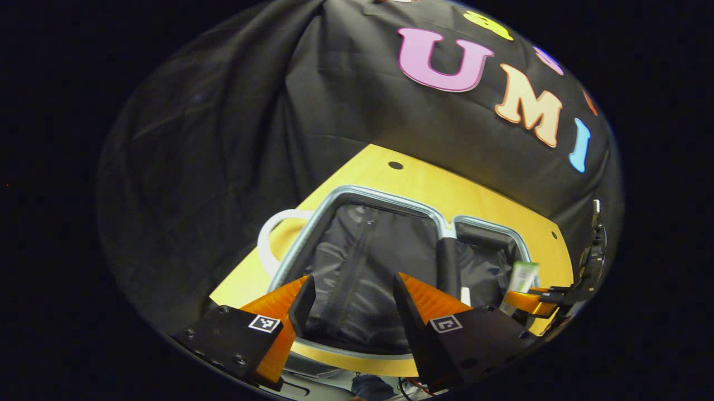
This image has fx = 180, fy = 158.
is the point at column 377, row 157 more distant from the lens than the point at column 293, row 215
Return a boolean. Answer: True
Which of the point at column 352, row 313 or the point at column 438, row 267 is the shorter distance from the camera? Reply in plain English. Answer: The point at column 352, row 313 sits closer.
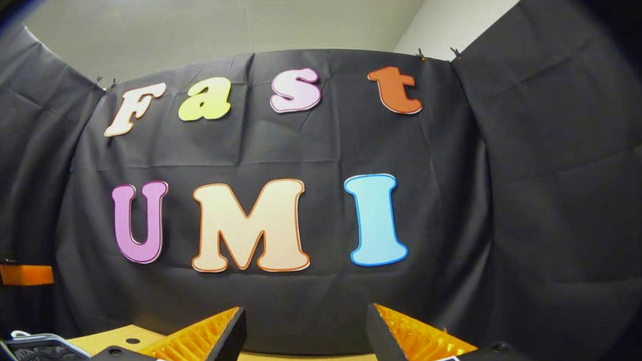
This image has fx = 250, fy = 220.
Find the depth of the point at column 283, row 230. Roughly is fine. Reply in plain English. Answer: Roughly 67 cm from the viewpoint.
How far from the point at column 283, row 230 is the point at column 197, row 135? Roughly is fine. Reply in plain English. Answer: Roughly 49 cm.
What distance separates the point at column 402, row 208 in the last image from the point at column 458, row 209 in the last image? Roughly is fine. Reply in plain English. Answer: It comes to 21 cm.
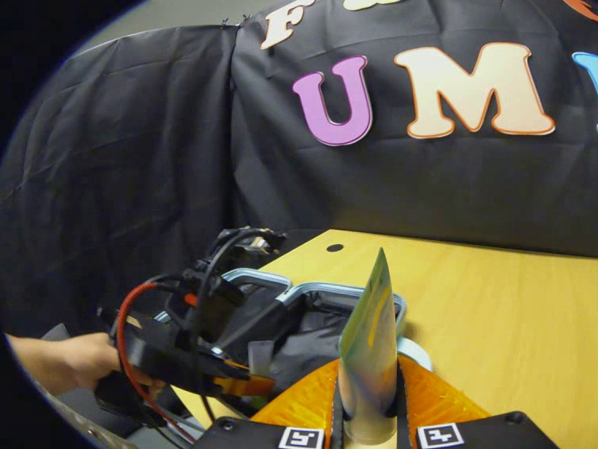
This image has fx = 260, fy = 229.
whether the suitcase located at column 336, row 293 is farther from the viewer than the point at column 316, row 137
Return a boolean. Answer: False
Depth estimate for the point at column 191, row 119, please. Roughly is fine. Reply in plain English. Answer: 88 cm from the camera.
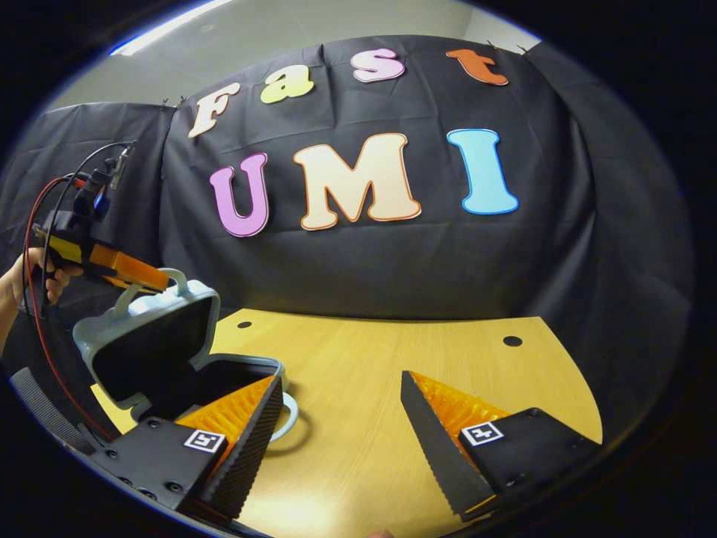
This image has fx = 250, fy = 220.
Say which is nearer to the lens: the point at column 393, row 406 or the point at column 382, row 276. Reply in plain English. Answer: The point at column 393, row 406 is closer to the camera.
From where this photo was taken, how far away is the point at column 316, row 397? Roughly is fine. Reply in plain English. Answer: 41 cm, roughly.
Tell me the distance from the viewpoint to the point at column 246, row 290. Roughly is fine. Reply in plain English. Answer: Estimated at 83 cm.
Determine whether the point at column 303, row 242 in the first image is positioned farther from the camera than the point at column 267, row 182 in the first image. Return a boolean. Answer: False
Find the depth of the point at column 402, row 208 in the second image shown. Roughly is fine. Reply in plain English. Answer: About 71 cm from the camera.
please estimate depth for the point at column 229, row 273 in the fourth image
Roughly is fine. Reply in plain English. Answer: About 82 cm.
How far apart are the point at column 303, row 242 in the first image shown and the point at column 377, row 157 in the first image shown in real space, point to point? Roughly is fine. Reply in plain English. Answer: Close to 47 cm.
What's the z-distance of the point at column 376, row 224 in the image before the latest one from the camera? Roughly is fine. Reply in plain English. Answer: About 77 cm.
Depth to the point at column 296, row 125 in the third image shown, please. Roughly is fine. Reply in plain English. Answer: Depth: 81 cm.
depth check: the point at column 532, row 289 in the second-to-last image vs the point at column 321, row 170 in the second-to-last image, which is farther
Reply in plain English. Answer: The point at column 321, row 170 in the second-to-last image, it's more distant.
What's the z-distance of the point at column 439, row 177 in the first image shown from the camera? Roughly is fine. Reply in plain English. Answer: Looks like 58 cm.
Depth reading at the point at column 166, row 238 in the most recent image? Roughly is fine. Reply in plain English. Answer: The depth is 86 cm.
